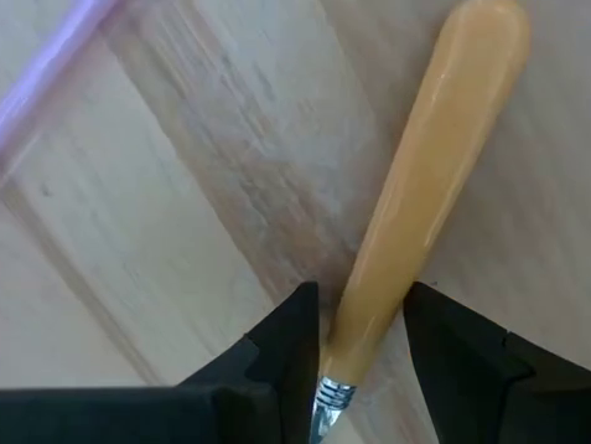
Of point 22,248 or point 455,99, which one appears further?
point 22,248

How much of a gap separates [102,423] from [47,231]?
88mm

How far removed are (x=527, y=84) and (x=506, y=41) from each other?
0.016 meters

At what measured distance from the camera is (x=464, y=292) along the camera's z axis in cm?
10.8

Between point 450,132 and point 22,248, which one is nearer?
point 450,132

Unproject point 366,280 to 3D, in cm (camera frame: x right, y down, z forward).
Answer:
(1.8, 1.5, 10.0)

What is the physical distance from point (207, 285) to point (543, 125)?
0.095m

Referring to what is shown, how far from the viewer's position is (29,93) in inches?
3.82

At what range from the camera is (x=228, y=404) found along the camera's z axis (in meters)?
0.038

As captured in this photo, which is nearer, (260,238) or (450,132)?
(450,132)

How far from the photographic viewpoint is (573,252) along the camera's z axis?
10.3 cm

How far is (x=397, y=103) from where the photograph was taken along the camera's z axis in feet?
0.309

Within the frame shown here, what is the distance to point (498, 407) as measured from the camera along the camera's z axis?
0.190 feet

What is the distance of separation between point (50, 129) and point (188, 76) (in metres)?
0.037

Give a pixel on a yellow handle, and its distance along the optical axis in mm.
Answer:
[418,199], 92 mm

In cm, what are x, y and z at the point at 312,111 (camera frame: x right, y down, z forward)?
(0.4, -2.6, 9.6)

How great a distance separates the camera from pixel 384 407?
0.400 feet

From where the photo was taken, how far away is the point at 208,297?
0.371 feet
